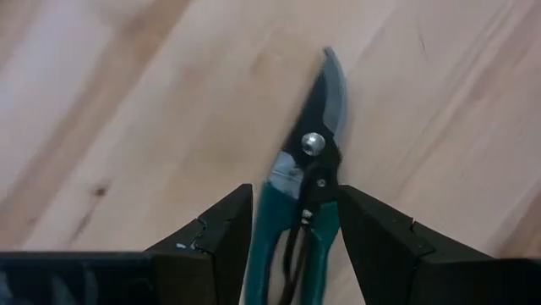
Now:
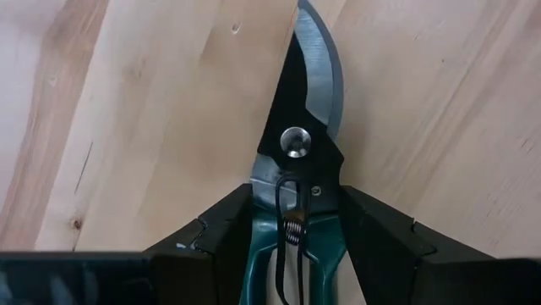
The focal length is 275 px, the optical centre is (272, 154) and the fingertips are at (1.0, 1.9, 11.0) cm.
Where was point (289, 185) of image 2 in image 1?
[300, 177]
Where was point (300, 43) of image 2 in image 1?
[325, 76]
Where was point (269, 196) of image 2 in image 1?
[283, 186]
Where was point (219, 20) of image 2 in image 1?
[267, 47]
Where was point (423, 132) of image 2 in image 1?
[406, 147]
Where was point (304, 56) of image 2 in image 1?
[327, 83]
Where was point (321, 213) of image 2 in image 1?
[324, 201]
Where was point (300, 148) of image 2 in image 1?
[315, 149]
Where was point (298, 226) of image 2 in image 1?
[310, 213]
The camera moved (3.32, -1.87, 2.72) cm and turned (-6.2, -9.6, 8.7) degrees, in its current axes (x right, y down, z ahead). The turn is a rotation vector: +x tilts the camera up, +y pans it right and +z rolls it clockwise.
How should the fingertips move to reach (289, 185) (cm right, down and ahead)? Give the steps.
In image 1: (300, 177)
Lens distortion: small
With the camera's turn undone = (300, 177) rotated by (6.2, 9.6, -8.7) degrees = (349, 139)
Disparity in x = 349 - 289 = 60 px
Pixels from centre = 349 - 272 = 77 px
Depth = (focal length * move right - pixels from centre * move ahead) / disparity = (275 * 3.32 - 77 * 2.72) / 60 = (913 - 209.44) / 60 = 703.56 / 60 = 11.7 cm
Right of the camera = (x - centre x) * depth / focal length = (289 - 272) * 11.7 / 275 = 0.7 cm
Down from the camera = (y - centre y) * depth / focal length = (185 - 154) * 11.7 / 275 = 1.3 cm
Offset = (right, down, depth) - fingertips = (0.7, 1.3, 11.7) - (1.0, 1.9, 11.0) = (-0.3, -0.6, 0.7) cm
Between the fingers? maybe
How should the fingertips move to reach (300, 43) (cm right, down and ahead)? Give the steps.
In image 1: (325, 76)
Lens distortion: small
With the camera's turn undone = (325, 76) rotated by (6.2, 9.6, -8.7) degrees = (362, 27)
Disparity in x = 362 - 300 = 62 px
Pixels from centre = 362 - 272 = 90 px
Depth = (focal length * move right - pixels from centre * move ahead) / disparity = (275 * 3.32 - 90 * 2.72) / 62 = (913 - 244.8) / 62 = 668.2 / 62 = 10.8 cm
Right of the camera = (x - centre x) * depth / focal length = (300 - 272) * 10.8 / 275 = 1.1 cm
Down from the camera = (y - centre y) * depth / focal length = (43 - 154) * 10.8 / 275 = -4.4 cm
Offset = (right, down, depth) - fingertips = (1.1, -4.4, 10.8) - (1.0, 1.9, 11.0) = (0.1, -6.3, -0.2) cm
Between the fingers? no
